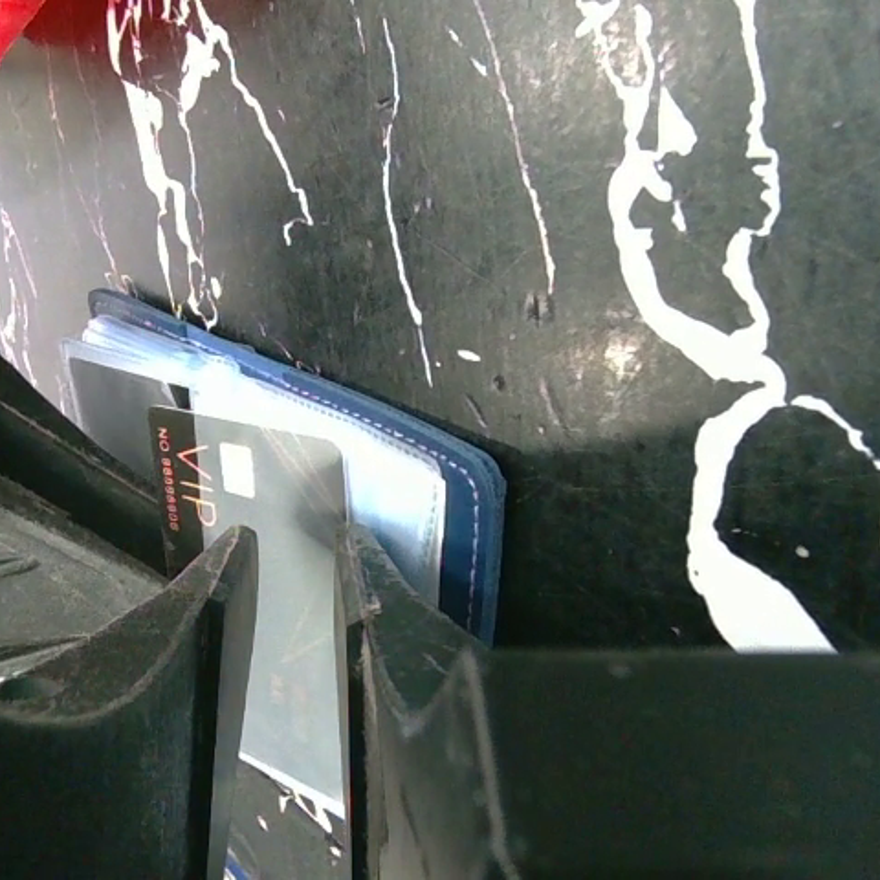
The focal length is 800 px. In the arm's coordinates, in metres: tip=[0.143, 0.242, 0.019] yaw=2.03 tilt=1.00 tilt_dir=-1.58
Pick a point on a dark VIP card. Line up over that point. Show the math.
Dark VIP card: pixel (248, 475)
Going straight down, the gripper lands at: (329, 526)
Error right in the picture ≈ -0.021 m
Error up in the picture ≈ 0.004 m
Picture right, in the arm's axes = (cos(yaw), sin(yaw)) = (cos(2.03), sin(2.03)) = (-0.443, 0.896)
Picture up, in the arm's axes = (-sin(yaw), cos(yaw)) = (-0.896, -0.443)
Move = error right * picture right + error up * picture up = -0.021 * (-0.443, 0.896) + 0.004 * (-0.896, -0.443) = (0.006, -0.021) m
Goal = tip + move = (0.143, 0.242) + (0.006, -0.021) = (0.149, 0.221) m
Distance to move = sqrt(0.006^2 + (-0.021)^2) = 0.022 m
Lined up before the move (within 0.02 m)? 0.022 >= 0.02, so no
